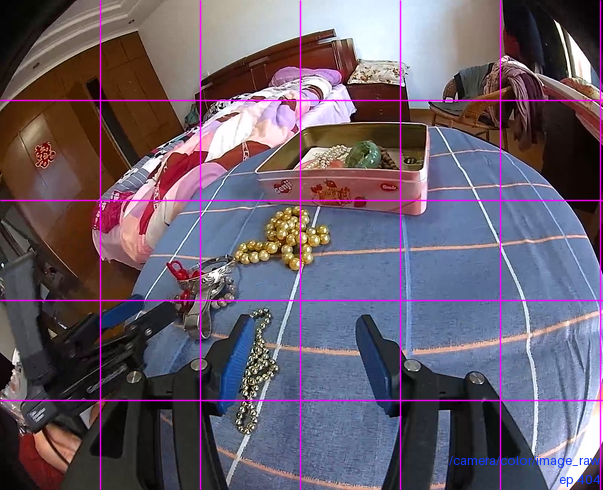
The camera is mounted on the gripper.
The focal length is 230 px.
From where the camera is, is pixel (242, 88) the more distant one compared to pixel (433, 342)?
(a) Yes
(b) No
a

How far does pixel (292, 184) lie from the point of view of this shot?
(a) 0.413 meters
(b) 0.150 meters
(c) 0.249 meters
c

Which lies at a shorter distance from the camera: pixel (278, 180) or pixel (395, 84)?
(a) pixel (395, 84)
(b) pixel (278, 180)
b

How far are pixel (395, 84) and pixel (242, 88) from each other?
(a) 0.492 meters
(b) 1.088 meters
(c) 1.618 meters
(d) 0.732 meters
c

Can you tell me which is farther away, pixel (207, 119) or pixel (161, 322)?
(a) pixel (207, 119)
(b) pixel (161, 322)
a

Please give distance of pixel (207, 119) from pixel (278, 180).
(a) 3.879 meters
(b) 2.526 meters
b

